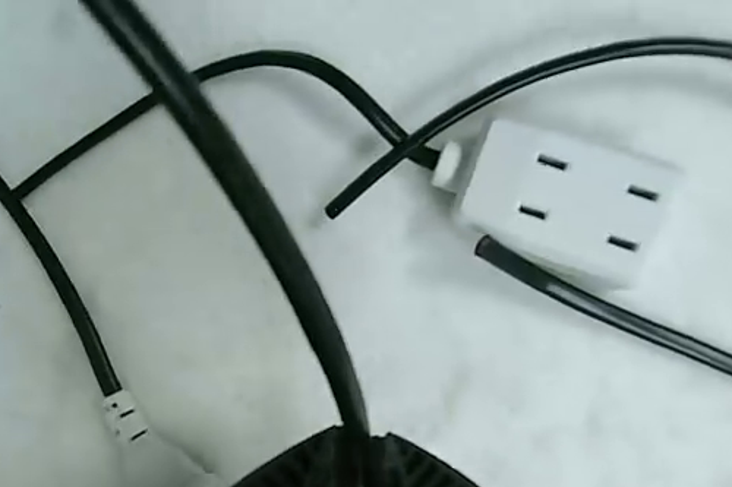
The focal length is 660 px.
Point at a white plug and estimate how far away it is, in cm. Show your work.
Position in the image: (576, 204)
Edge pixels: (444, 150), (655, 234)
Size in pixels = sqrt((655 - 444)^2 + (234 - 150)^2) = 227 px
Actual size ≈ 5.4 cm
Depth = focal length * actual size / size in pixels = 660 * 5.4 / 227 = 15.7 cm
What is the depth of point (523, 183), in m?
0.159
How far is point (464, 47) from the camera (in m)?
0.175
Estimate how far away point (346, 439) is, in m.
0.126
